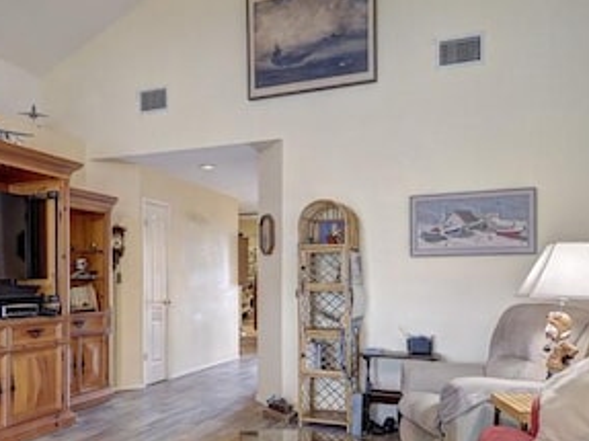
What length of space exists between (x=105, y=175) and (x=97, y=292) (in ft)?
4.07

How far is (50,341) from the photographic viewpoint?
4.06 meters

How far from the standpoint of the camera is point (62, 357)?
4.15 metres

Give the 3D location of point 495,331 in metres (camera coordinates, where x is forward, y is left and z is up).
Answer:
(3.95, -1.35, -0.78)

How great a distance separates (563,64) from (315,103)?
6.05ft

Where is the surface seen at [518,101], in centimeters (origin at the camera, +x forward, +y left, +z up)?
(448, -162, 85)

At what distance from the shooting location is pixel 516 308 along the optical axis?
3.90 meters

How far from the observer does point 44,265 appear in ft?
14.3

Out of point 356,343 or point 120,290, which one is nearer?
point 356,343

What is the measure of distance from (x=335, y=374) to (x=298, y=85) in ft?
8.06

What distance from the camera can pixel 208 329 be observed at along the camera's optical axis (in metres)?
7.45

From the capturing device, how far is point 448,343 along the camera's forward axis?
446 centimetres

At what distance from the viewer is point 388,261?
466 cm

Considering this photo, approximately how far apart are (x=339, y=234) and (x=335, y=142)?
83cm

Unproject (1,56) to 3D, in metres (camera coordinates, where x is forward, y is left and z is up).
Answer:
(5.19, 2.79, 1.53)

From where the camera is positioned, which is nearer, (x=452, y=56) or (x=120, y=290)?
(x=452, y=56)

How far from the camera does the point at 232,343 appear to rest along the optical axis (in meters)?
8.20

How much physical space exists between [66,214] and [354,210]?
7.77ft

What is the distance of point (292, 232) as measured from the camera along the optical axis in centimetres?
492

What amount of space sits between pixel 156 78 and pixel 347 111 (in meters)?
1.92

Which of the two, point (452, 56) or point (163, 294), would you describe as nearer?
point (452, 56)
